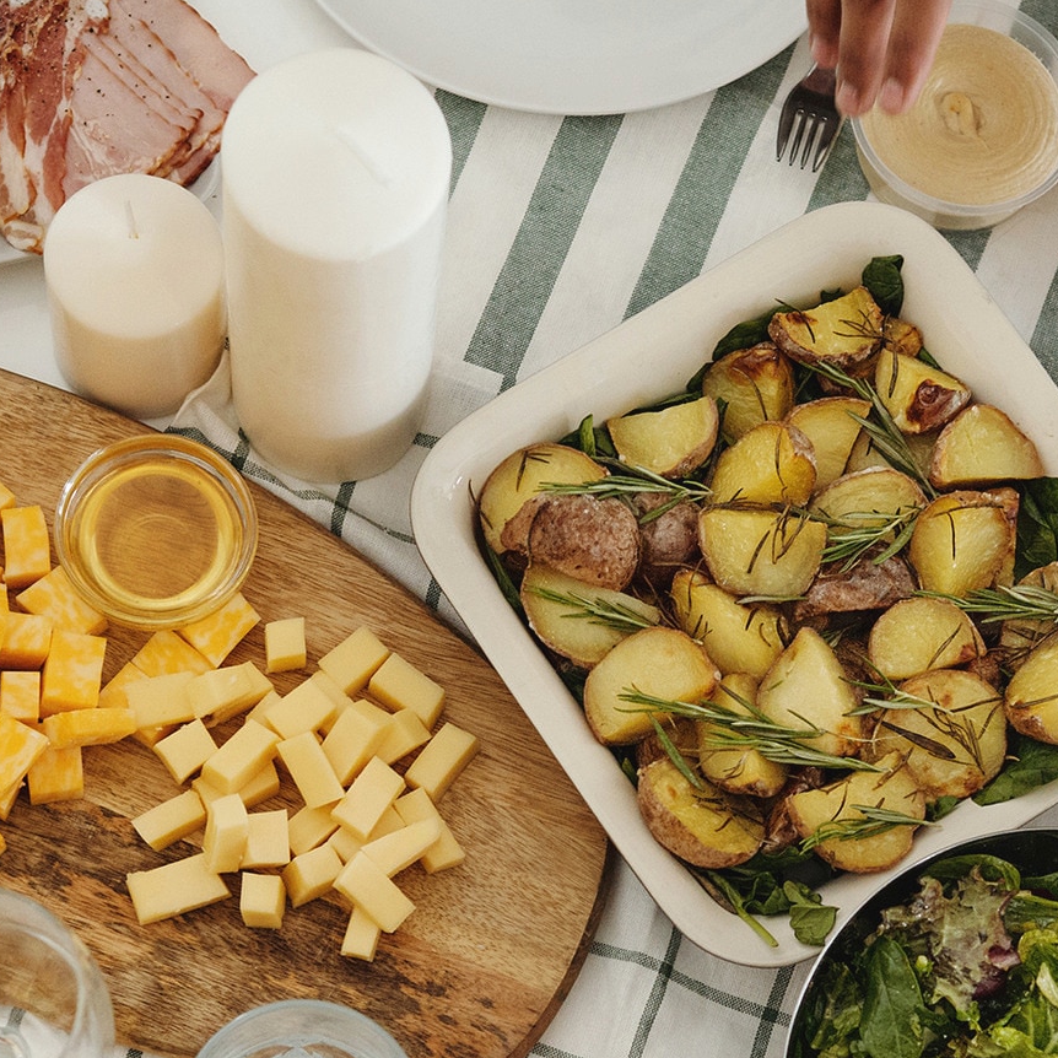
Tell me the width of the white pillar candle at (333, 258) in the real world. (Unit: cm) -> About 7.1 cm
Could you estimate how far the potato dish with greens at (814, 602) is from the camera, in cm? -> About 104.6 cm
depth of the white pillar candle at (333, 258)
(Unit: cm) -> About 96.7 cm
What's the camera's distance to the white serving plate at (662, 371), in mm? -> About 1080 mm
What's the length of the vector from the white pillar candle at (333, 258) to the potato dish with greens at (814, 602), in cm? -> About 21.5 cm
